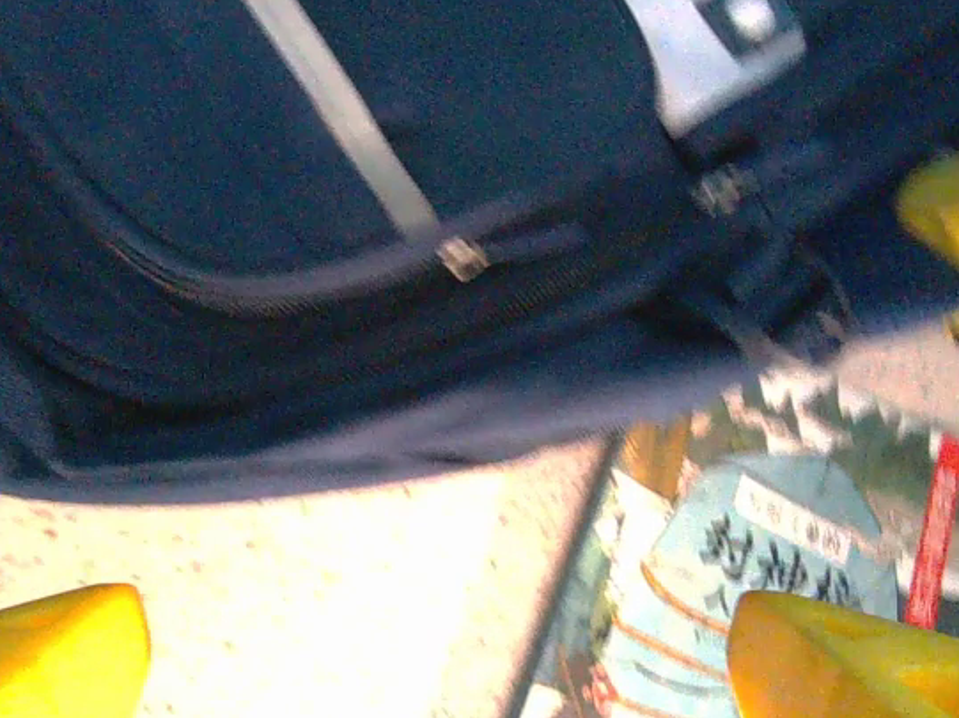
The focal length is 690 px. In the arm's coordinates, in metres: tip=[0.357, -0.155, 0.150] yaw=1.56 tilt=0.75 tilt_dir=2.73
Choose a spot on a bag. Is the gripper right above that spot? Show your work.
Bag: at (233, 222)
Where the gripper would land: (291, 561)
Gap right in the image ≈ -0.028 m
Gap up in the image ≈ 0.081 m
Image right, in the arm's axes = (cos(yaw), sin(yaw)) = (cos(1.56), sin(1.56)) = (0.011, 1.000)
Image up, in the arm's axes = (-sin(yaw), cos(yaw)) = (-1.000, 0.011)
Move = gap right * image right + gap up * image up = -0.028 * (0.011, 1.000) + 0.081 * (-1.000, 0.011) = (-0.081, -0.027) m
Goal = tip + move = (0.357, -0.155) + (-0.081, -0.027) = (0.276, -0.182) m
Length of the move = sqrt((-0.081)^2 + (-0.027)^2) = 0.085 m
Lined up (within 0.02 m)? 0.085 >= 0.02, so no
